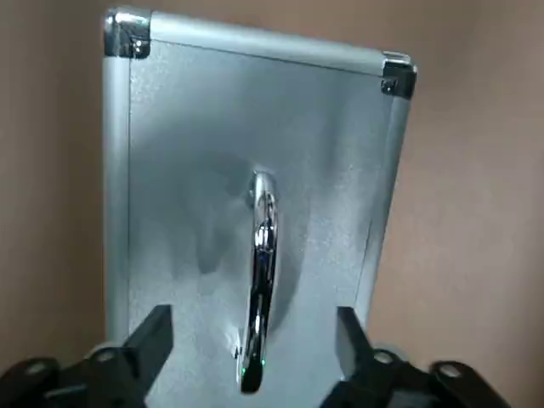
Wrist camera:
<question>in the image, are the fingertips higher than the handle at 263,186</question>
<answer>Nope.</answer>
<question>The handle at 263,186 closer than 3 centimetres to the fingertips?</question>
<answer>Nope.</answer>
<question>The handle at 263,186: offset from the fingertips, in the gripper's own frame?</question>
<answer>Right by 0.4 centimetres, up by 6.1 centimetres, forward by 0.7 centimetres.</answer>
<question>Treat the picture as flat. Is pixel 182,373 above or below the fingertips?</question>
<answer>Below.</answer>
